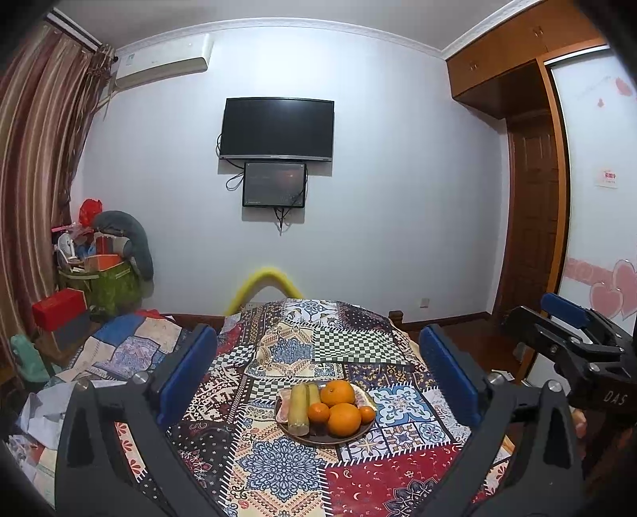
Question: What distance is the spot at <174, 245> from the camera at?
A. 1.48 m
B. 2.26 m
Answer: A.

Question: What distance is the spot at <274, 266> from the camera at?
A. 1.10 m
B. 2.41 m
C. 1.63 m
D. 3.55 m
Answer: C.

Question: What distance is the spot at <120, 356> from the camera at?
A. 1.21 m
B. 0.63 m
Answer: B.

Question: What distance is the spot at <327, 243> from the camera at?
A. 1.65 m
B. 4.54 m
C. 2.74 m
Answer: A.

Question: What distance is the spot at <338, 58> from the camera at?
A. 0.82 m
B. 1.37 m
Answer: B.

